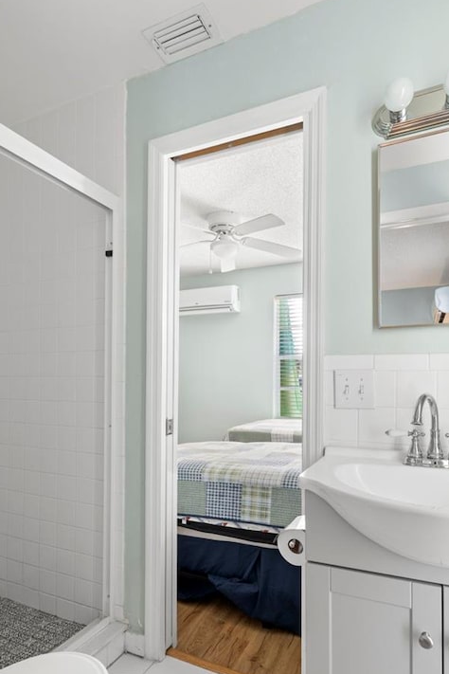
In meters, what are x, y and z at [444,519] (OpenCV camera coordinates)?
(0.40, 0.33, 0.73)

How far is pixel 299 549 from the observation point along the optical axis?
3.82 ft

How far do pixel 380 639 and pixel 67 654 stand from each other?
735mm

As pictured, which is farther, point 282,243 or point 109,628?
point 282,243

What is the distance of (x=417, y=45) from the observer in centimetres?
139

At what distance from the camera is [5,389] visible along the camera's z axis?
1763 mm

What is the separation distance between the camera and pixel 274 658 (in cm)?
164

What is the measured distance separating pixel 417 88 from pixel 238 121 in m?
0.62

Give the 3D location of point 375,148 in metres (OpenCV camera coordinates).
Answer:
(0.48, -0.59, 1.41)

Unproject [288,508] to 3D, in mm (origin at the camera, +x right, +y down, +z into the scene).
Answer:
(318, 853, 2066)

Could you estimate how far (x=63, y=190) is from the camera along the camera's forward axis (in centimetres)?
184

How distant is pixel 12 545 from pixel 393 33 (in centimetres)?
235

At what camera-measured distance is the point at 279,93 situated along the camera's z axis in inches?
63.8

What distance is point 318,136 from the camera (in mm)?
1499

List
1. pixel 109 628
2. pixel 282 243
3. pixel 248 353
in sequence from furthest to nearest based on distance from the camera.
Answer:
pixel 248 353
pixel 282 243
pixel 109 628

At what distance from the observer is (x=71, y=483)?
1.85 meters

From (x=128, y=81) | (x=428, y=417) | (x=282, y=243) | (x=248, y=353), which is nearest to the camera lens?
(x=428, y=417)

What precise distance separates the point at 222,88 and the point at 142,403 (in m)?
1.27

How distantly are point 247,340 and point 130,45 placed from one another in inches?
136

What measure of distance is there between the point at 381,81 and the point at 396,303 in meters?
0.72

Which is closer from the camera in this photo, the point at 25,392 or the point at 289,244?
the point at 25,392

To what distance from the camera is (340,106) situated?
1487 mm
